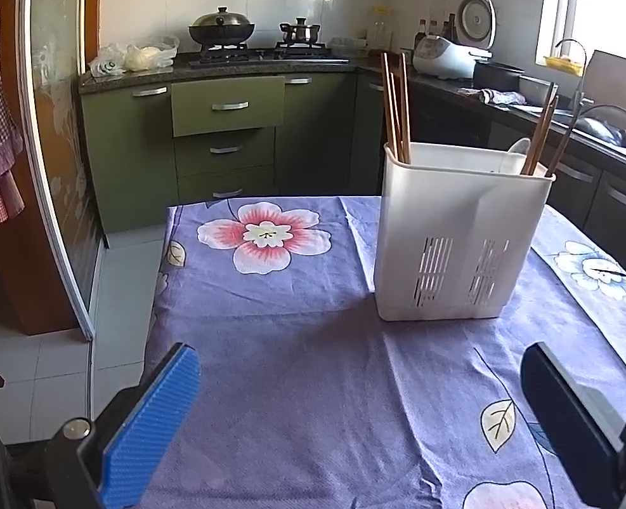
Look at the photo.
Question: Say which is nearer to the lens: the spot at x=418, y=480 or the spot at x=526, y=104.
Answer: spot at x=418, y=480

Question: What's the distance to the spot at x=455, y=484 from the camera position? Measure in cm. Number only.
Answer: 22.2

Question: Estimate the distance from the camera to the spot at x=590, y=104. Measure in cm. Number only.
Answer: 106.6

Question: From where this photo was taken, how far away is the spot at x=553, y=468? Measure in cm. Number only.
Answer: 21.9

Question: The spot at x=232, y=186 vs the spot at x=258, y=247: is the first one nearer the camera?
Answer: nope

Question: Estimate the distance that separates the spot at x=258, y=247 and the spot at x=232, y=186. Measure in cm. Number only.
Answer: 142.4

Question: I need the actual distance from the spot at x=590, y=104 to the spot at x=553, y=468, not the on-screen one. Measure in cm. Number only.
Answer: 137.0

